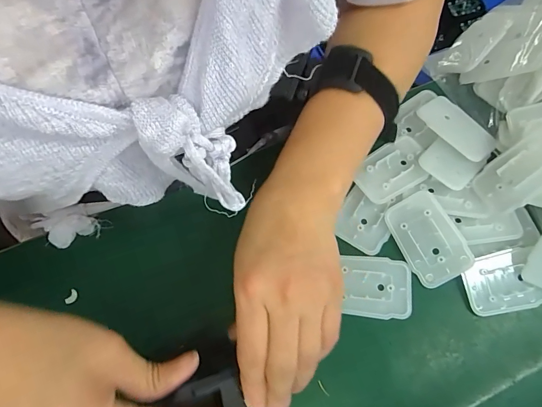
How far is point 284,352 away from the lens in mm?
204

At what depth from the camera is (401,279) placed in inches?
10.67

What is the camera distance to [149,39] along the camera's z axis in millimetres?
162

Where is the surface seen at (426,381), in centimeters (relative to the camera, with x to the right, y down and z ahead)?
(11.1, 12.6, 24.8)

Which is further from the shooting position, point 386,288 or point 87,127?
point 386,288

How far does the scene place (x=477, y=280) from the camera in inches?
10.39

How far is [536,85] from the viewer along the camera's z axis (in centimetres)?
28.0

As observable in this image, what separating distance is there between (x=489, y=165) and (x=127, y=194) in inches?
10.57

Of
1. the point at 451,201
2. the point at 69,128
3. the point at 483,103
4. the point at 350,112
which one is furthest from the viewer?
the point at 483,103

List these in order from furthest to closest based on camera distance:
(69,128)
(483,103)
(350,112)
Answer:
(483,103), (350,112), (69,128)

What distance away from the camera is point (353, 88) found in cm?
24.8

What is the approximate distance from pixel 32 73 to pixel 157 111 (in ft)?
0.16

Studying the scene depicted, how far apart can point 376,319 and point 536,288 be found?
0.12 m

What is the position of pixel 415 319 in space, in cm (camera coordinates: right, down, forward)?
(10.8, 8.7, 26.1)

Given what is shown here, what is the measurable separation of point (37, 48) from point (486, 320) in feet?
1.01

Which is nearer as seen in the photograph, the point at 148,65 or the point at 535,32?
the point at 148,65

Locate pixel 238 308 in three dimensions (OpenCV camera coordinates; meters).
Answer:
(-0.018, 0.059, 0.207)

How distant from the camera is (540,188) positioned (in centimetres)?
24.7

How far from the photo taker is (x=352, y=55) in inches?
9.92

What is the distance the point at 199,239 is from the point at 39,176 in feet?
0.49

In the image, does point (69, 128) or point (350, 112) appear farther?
point (350, 112)

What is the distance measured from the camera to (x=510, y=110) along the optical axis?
29.3 cm
